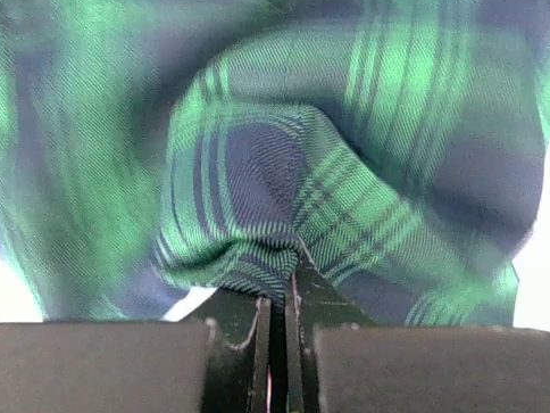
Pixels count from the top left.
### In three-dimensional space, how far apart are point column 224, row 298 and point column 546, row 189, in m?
That's roughly 0.213 metres.

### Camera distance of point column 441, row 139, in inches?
Maybe 7.1 inches.

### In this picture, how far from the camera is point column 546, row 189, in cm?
The depth is 23.4 centimetres.

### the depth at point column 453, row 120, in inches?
About 7.1 inches.

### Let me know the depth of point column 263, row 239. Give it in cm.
It's roughly 11.6 centimetres from the lens.

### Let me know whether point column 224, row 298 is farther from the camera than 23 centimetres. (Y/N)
N.

